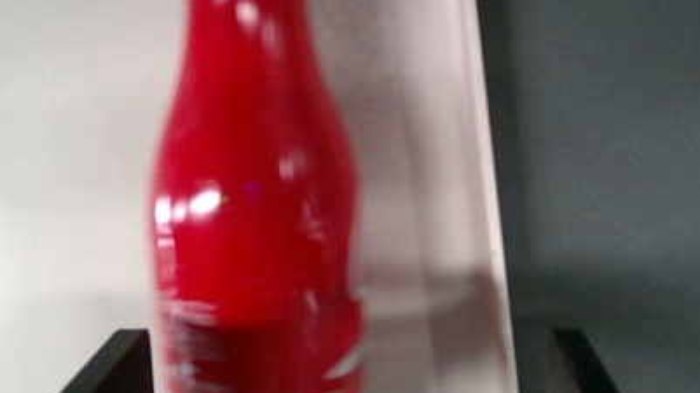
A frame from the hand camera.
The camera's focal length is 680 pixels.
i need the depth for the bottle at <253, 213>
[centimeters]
about 15.4 centimetres
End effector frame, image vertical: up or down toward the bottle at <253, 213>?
up
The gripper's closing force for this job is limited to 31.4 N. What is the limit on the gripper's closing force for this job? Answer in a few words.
31.4 N
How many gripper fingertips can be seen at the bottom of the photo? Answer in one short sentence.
There are two gripper fingertips in view.
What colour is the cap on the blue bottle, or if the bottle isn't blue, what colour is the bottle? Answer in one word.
Red
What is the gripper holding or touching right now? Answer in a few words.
Nothing, the jaws look empty.
